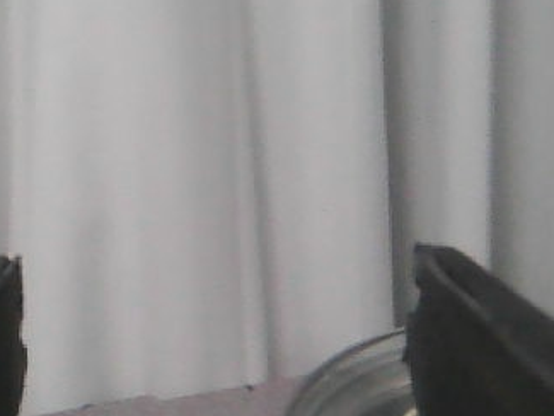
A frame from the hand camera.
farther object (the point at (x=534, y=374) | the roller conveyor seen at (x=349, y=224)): Can't see any roller conveyor.
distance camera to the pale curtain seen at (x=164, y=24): 60.4 centimetres.
